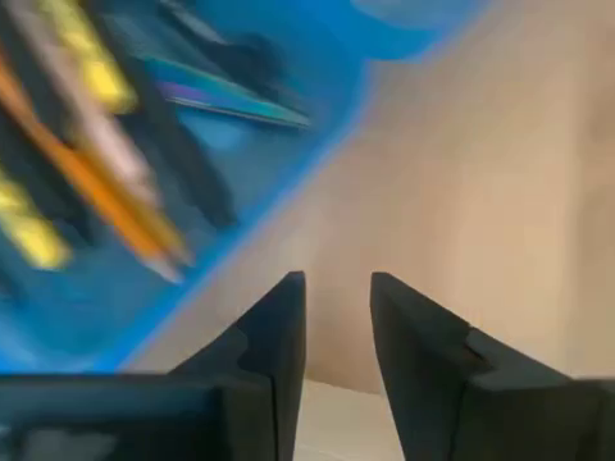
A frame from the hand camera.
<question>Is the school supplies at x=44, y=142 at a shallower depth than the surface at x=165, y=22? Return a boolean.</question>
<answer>True</answer>
